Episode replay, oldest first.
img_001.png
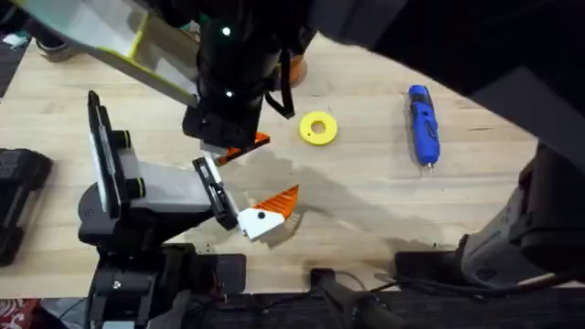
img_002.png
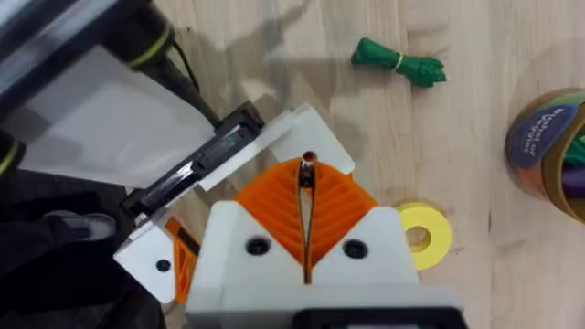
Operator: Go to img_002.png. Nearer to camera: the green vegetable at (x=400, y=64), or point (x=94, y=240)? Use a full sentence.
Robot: Of the green vegetable at (x=400, y=64) and point (x=94, y=240), the camera is closer to the green vegetable at (x=400, y=64).
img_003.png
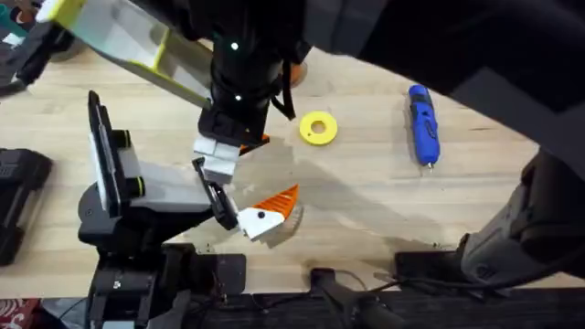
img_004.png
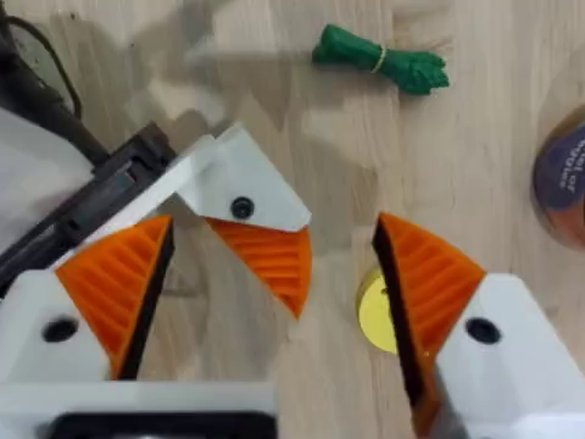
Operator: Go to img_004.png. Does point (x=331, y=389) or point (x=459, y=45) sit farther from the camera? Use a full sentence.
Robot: Between point (x=459, y=45) and point (x=331, y=389), the one that lies farther from the camera is point (x=331, y=389).
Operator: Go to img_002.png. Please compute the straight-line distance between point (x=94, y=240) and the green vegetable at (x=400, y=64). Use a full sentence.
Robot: Going straight from point (x=94, y=240) to the green vegetable at (x=400, y=64) covers 56.6 inches.
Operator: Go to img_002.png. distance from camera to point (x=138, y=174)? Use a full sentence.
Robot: Point (x=138, y=174) lies at roughly 7.3 inches from the camera.
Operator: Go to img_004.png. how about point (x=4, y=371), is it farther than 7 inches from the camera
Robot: no
